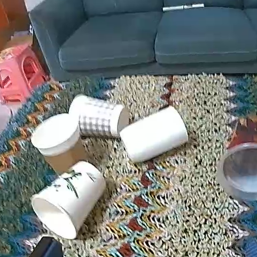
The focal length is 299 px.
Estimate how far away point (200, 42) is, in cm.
146.7
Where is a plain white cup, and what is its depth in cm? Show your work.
Position in the image: (155, 135)
Opposite edges: (124, 147), (184, 122)
Apparent size = sqrt((184 - 124)^2 + (147 - 122)^2) = 65 px
Actual size ≈ 9.4 cm
Distance from the camera = focal length * actual size / apparent size = 299 * 9.4 / 65 = 43.2 cm
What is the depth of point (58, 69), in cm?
173.1
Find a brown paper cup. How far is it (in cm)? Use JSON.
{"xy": [60, 142], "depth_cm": 38.9}
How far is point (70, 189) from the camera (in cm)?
35.0
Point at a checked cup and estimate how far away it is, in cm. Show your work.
Position in the image: (99, 116)
Opposite edges: (94, 136), (102, 100)
Apparent size = sqrt((102 - 94)^2 + (136 - 100)^2) = 37 px
Actual size ≈ 6.0 cm
Distance from the camera = focal length * actual size / apparent size = 299 * 6.0 / 37 = 48.5 cm
